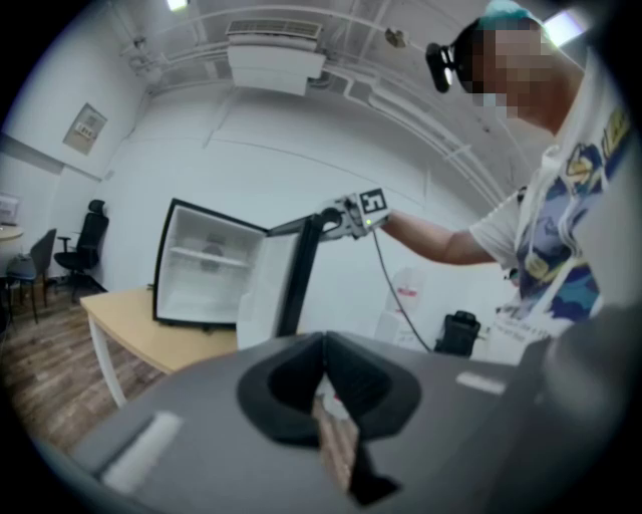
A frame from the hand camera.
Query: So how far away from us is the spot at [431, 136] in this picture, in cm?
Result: 115.8 centimeters
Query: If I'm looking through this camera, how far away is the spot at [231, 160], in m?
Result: 1.222 meters
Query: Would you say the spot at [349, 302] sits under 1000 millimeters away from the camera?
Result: No
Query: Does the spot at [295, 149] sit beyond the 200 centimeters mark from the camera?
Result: No
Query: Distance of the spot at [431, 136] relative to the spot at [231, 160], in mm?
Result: 2121 millimeters
